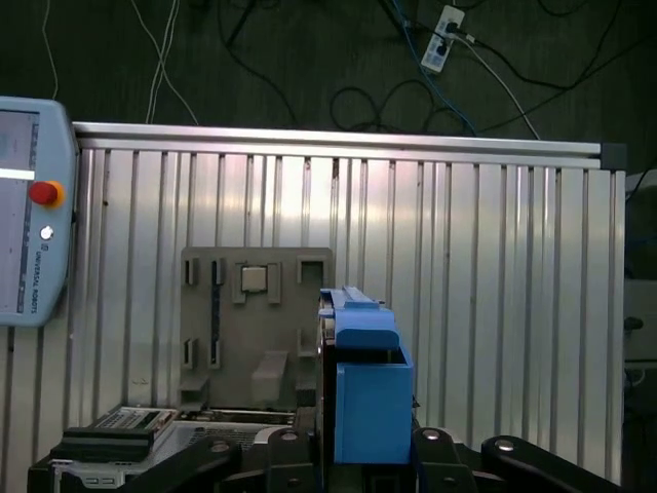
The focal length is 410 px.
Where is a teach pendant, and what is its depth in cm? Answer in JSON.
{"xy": [26, 205], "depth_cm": 52.4}
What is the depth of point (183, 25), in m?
1.41
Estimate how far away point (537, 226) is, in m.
0.58
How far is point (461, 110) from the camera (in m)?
1.42
